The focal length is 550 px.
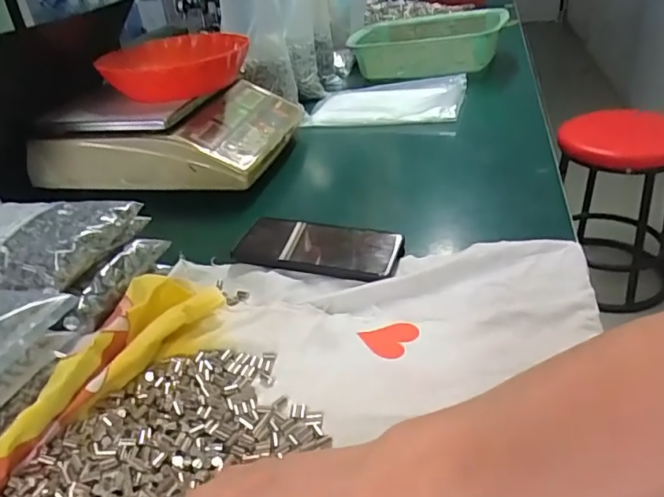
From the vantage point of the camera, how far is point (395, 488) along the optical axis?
0.792 ft

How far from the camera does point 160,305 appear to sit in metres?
0.455

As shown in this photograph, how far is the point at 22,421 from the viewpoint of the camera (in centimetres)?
33.7

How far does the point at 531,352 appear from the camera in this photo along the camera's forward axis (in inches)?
16.02

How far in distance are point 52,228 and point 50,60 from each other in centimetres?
30.2

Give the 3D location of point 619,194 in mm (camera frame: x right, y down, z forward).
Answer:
(867, -163, 1672)

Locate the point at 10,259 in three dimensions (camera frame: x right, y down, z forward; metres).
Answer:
(-0.247, 0.008, 0.411)

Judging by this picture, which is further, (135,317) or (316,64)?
(316,64)

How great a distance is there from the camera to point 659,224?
1536 mm

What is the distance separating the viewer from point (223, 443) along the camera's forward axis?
35.4cm

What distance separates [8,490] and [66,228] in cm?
20.6

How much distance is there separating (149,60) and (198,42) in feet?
0.304

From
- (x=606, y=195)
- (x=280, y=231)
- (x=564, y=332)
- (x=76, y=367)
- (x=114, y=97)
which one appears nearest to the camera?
(x=76, y=367)

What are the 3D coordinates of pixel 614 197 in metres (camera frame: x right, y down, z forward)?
(0.858, -0.154, 1.681)

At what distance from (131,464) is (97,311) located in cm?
14.7

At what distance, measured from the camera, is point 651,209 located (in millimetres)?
1505

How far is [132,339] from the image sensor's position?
1.381 feet

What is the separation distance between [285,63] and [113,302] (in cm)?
60.9

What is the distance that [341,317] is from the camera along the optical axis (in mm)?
458

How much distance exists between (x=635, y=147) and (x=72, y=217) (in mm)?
1331

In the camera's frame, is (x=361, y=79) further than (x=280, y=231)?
Yes

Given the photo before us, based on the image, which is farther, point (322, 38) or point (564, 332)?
point (322, 38)

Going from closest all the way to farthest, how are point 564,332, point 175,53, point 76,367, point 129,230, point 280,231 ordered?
1. point 76,367
2. point 564,332
3. point 129,230
4. point 280,231
5. point 175,53
